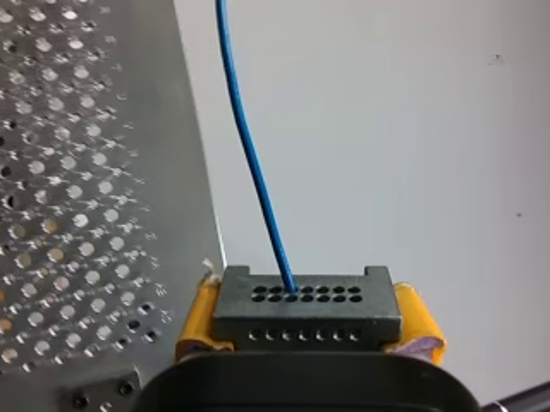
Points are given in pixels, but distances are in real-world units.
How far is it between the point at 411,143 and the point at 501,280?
16.9 cm

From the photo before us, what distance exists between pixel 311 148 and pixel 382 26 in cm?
12.7

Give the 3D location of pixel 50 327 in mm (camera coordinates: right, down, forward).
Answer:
(-152, 83, 360)

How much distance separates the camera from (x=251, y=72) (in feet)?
1.389

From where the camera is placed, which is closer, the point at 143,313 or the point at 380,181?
the point at 143,313

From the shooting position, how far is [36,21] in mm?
361

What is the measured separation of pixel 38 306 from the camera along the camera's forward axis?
35.8 centimetres

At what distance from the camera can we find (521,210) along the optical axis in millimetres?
514

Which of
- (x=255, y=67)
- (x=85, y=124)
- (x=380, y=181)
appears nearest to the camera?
(x=85, y=124)

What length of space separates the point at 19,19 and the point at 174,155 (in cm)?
13.2

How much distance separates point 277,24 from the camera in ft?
1.390

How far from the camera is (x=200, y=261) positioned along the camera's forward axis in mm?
390

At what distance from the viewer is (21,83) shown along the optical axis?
14.07 inches

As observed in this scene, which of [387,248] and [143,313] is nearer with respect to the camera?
[143,313]

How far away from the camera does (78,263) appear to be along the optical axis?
366mm

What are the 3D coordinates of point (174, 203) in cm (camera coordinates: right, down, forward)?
(-7.4, -0.2, 38.5)

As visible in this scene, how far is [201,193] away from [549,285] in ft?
1.233
